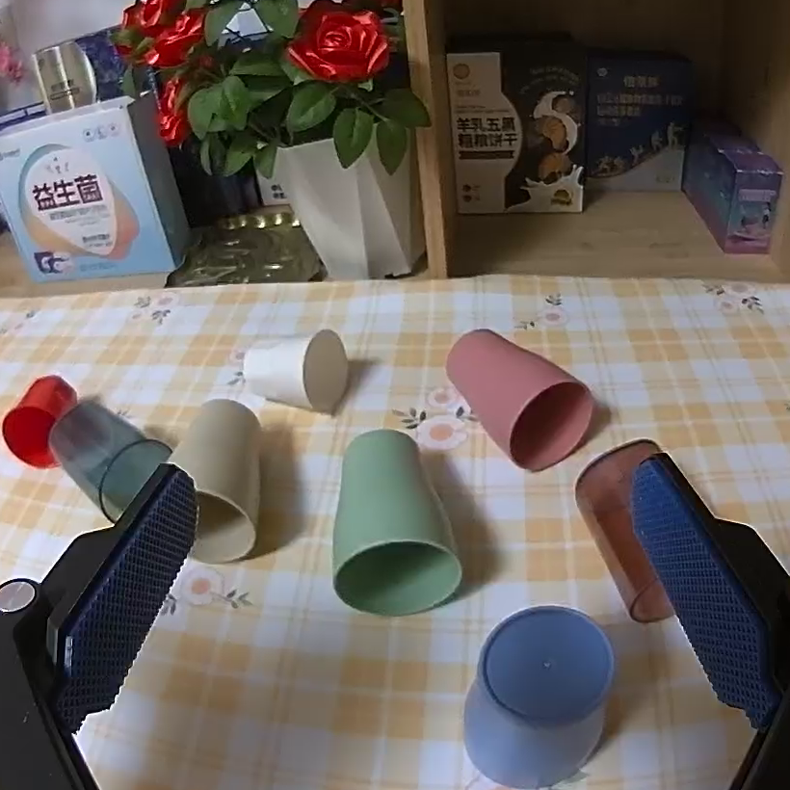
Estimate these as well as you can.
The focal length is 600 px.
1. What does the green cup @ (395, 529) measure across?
The breadth of the green cup @ (395, 529) is about 64 mm.
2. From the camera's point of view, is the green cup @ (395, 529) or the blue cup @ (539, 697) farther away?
Between the blue cup @ (539, 697) and the green cup @ (395, 529), the one lying at greater depth is the green cup.
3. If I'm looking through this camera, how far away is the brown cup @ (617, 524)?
The range from the camera to the brown cup @ (617, 524) is 305 mm.
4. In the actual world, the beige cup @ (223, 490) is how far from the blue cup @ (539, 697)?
The 3D distance between the beige cup @ (223, 490) and the blue cup @ (539, 697) comes to 222 mm.
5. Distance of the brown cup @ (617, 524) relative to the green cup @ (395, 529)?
Measured point to point, the green cup @ (395, 529) and the brown cup @ (617, 524) are 124 mm apart.
